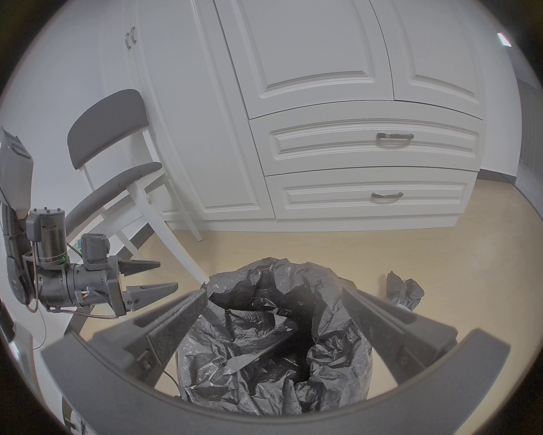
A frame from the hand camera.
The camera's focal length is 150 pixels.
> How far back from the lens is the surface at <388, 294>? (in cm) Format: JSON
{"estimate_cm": 28}
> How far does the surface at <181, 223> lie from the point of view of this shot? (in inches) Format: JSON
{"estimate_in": 32}
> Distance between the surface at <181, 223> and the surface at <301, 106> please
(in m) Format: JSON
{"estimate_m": 0.87}
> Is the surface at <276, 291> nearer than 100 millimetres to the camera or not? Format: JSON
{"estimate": false}
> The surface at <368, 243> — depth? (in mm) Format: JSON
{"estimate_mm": 471}
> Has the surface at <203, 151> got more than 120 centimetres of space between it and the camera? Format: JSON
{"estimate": false}
